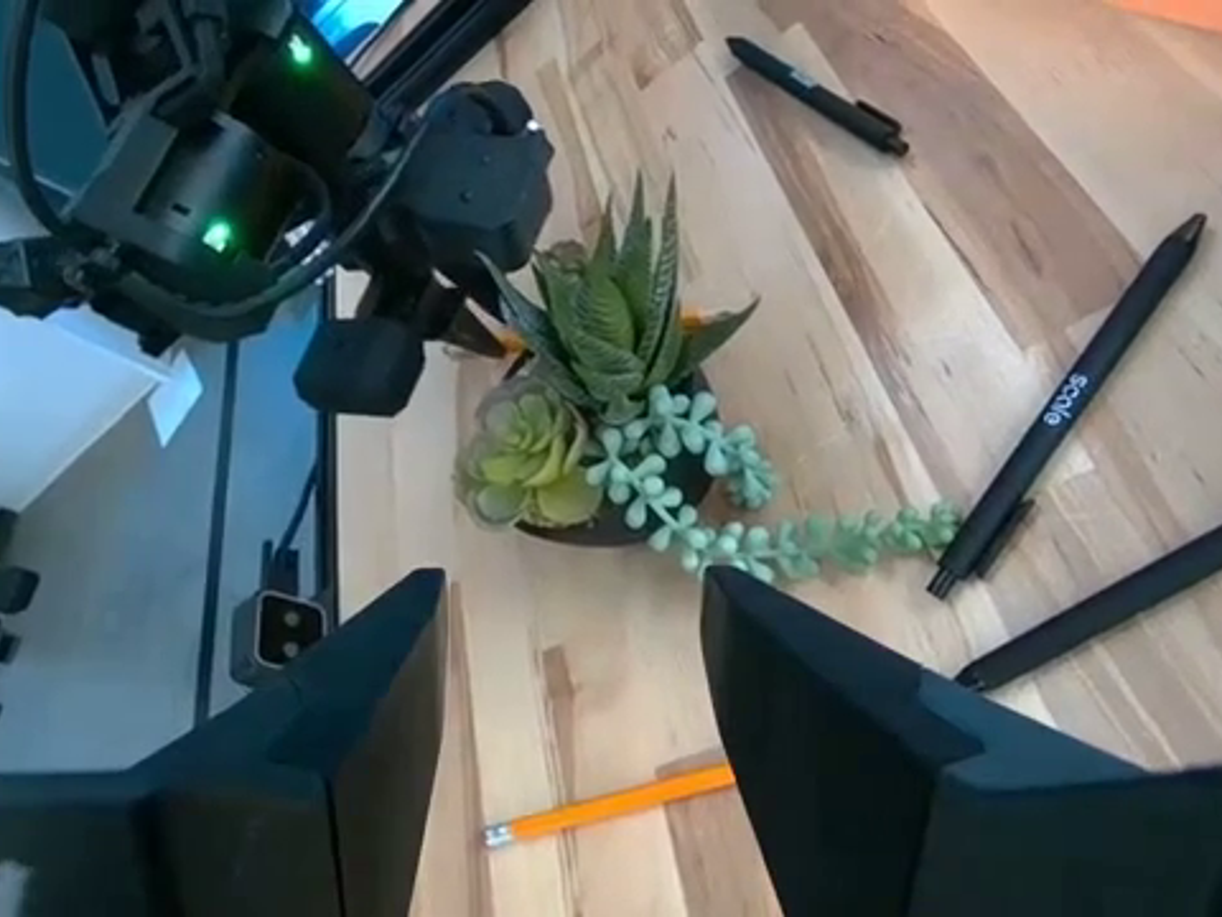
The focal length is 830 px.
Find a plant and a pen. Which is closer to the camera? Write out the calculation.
Plant: pixel (523, 480), depth ≈ 31.0 cm
Pen: pixel (991, 523), depth ≈ 26.2 cm
Depths: 26.2 < 31.0
Answer: pen
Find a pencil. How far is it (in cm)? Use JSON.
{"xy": [703, 785], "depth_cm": 29.7}
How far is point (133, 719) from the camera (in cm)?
237.4
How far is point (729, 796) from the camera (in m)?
0.292
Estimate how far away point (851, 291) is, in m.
0.335
